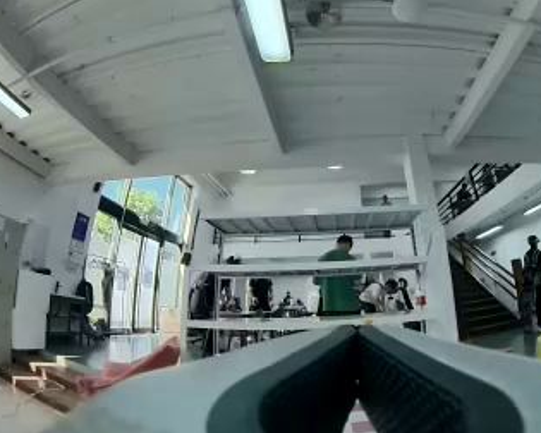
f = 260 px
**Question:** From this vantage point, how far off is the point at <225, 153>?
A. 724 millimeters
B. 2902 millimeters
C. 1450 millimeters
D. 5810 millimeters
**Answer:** B

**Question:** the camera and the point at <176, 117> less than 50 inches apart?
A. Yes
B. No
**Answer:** B

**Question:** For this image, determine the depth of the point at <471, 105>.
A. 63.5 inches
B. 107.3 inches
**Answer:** A

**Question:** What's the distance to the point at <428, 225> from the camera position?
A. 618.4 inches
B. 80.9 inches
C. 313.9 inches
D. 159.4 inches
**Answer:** B

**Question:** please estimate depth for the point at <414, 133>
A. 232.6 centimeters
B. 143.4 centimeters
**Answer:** A

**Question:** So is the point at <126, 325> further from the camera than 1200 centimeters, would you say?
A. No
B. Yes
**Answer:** A

